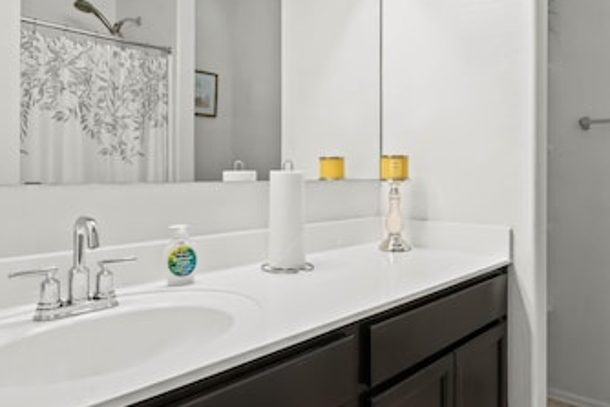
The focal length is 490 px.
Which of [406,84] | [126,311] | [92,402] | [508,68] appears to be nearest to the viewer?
[92,402]

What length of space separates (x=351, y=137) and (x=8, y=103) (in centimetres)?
109

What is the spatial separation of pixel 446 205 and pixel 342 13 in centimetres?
82

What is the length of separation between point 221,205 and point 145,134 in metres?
0.30

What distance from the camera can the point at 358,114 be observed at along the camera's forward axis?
1.88 m

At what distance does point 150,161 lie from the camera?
4.39 ft

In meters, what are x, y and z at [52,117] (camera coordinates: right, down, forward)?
(-0.55, -0.20, 1.18)

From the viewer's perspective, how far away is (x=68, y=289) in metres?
1.13

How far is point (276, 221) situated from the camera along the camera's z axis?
1417 millimetres

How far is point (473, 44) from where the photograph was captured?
64.1 inches

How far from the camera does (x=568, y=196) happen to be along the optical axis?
226cm

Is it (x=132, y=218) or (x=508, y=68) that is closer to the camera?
(x=132, y=218)

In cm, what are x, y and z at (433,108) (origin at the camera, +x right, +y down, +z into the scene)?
(49, -36, 177)

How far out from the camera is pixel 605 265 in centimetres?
215

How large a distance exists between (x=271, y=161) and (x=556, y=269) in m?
1.59

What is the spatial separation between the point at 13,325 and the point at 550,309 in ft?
7.35

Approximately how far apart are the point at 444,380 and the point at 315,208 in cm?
73

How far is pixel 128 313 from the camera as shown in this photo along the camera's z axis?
3.59 feet

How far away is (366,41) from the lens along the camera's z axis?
6.22 ft

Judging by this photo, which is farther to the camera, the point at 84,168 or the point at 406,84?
the point at 406,84

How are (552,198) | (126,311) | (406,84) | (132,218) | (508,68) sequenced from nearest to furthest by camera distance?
(126,311) → (132,218) → (508,68) → (406,84) → (552,198)

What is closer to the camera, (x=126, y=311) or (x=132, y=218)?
(x=126, y=311)

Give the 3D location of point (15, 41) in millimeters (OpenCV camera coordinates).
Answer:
(-602, -350, 1120)
